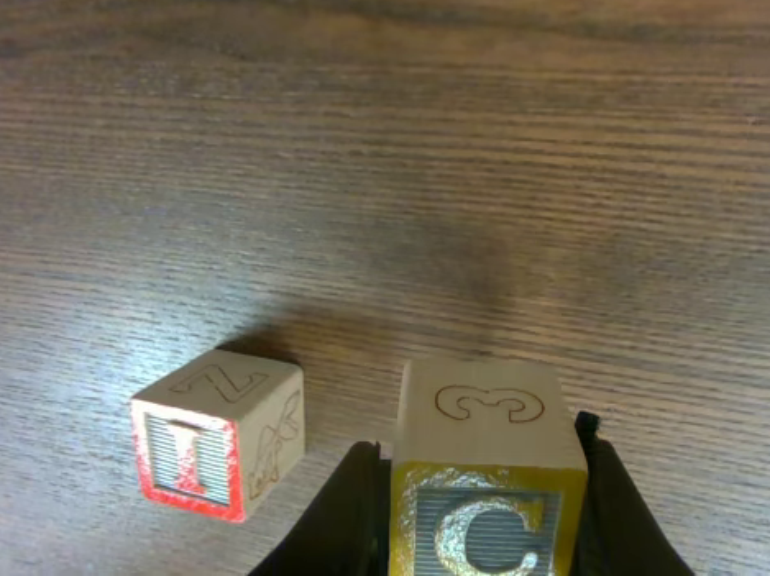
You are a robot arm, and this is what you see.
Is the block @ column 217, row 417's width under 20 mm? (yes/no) no
